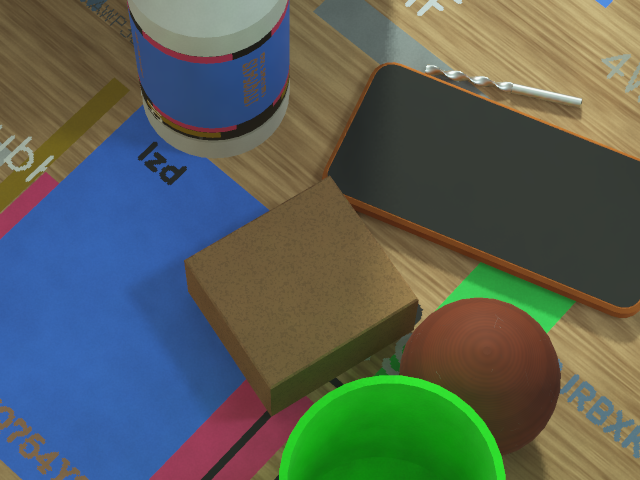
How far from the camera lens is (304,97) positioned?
0.814m

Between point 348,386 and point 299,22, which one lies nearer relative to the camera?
point 348,386

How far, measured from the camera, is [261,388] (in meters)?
0.743

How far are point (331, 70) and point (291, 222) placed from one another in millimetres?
95

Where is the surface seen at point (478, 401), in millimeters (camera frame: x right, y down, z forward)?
(58, 60, 702)

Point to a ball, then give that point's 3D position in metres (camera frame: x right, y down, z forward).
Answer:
[489, 365], at (0.063, 0.046, 0.702)

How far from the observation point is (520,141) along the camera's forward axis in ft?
2.619

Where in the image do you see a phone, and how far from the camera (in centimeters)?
(494, 186), 79.0 centimeters

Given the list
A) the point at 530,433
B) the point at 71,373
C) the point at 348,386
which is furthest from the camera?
the point at 71,373

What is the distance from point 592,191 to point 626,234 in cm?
2.3

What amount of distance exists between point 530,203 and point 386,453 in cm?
12.4

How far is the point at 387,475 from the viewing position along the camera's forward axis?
0.744 m

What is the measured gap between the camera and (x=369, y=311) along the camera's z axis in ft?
2.423

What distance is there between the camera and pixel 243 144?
0.796 metres

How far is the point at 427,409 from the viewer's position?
683mm

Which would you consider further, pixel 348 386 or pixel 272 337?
pixel 272 337

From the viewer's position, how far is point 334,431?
699 millimetres

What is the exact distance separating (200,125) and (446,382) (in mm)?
154

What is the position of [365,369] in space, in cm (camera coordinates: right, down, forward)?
(1.8, 5.2, 76.6)
